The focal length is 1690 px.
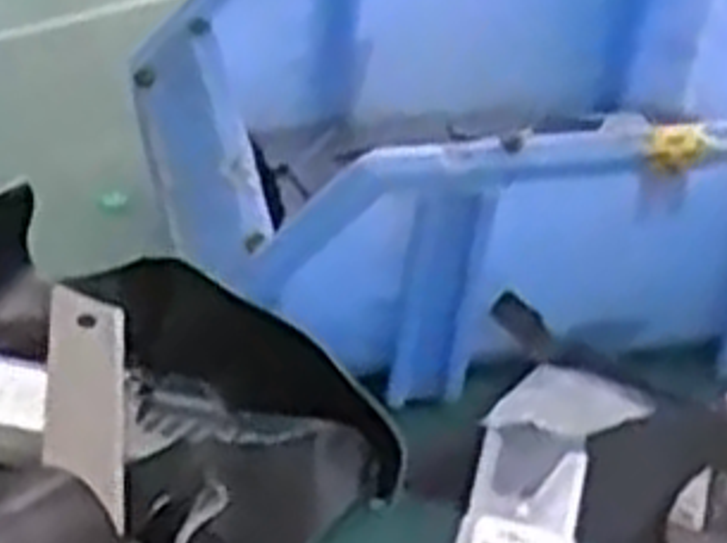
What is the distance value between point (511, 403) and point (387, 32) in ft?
0.425

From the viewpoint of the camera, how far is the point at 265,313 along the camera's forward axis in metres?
0.395

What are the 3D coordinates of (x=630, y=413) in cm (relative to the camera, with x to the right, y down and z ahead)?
(6.4, 3.4, 42.0)

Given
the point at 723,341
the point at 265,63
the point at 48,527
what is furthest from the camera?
the point at 265,63

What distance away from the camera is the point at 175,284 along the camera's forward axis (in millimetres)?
412

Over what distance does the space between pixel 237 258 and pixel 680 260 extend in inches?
4.37

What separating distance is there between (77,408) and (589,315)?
0.132 metres

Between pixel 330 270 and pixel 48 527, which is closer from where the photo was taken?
pixel 48 527

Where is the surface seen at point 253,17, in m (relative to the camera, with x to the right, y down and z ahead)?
(-0.031, -0.072, 0.477)

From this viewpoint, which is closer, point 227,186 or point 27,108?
point 227,186

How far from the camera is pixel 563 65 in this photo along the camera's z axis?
0.514 metres

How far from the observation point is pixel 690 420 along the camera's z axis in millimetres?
415

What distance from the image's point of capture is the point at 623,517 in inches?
15.55

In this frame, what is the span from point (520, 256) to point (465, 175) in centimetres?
3.5

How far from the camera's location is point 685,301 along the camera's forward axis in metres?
0.438

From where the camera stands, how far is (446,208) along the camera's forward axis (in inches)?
15.30

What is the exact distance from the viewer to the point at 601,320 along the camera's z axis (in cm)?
43.6

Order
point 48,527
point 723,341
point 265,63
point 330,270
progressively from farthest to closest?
1. point 265,63
2. point 723,341
3. point 330,270
4. point 48,527

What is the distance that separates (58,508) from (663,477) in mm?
144

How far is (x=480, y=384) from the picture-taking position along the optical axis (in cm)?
43.1

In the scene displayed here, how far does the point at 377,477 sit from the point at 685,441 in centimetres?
7.4

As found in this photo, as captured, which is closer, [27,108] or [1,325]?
[1,325]

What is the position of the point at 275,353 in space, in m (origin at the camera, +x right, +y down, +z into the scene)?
(-0.021, 0.019, 0.401)
